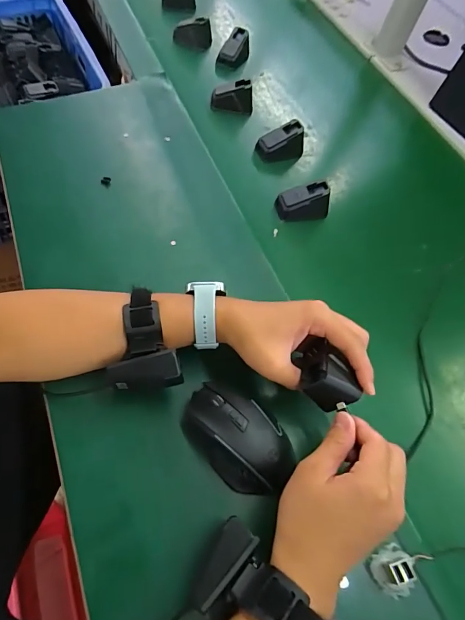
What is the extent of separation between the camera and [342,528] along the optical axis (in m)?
0.29

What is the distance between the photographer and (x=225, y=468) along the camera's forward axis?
0.36 meters

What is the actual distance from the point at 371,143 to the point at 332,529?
0.68 m

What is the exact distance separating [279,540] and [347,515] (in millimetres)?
55

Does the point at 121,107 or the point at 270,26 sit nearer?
the point at 121,107

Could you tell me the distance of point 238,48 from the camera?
0.73m

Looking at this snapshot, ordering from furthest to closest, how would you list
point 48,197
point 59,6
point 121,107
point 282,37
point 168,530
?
point 282,37 → point 59,6 → point 121,107 → point 48,197 → point 168,530

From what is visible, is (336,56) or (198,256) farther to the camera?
(336,56)

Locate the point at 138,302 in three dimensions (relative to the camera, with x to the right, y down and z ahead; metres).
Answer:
(-0.096, -0.005, 0.367)

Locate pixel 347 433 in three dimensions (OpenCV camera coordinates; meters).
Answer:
(0.090, 0.106, 0.337)

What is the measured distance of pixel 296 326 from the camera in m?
0.36

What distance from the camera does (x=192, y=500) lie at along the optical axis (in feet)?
1.15

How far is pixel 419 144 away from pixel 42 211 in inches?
24.98

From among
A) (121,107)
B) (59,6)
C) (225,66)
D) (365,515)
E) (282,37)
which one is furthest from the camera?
(282,37)

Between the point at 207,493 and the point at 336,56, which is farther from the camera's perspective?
the point at 336,56

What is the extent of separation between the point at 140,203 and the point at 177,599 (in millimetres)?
451

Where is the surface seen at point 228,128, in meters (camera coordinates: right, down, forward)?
(-0.018, -0.299, 0.674)

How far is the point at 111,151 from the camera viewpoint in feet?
1.84

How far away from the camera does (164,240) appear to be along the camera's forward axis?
49.5cm

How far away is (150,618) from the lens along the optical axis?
0.29 m

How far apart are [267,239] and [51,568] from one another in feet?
2.92

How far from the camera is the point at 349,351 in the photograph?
13.95 inches

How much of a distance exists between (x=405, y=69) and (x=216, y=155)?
41.6 cm
